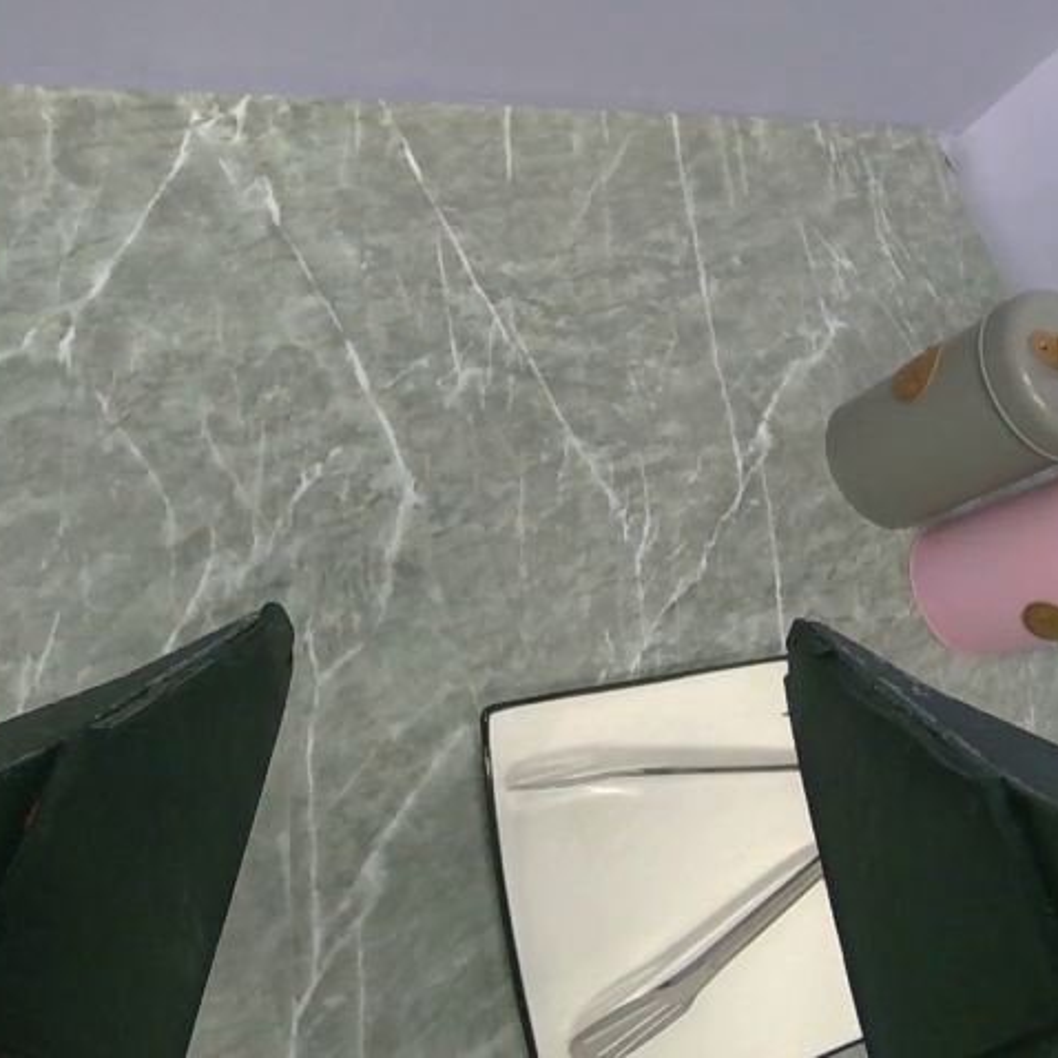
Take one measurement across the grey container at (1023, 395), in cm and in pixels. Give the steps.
True span: about 9.9 cm
Edges: (947, 342), (1005, 486)
Span in pixels = sqrt((1005 - 947)^2 + (486 - 342)^2) = 155 px
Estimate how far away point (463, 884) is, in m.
0.426
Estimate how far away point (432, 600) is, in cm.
46.5
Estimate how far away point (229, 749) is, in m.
0.123
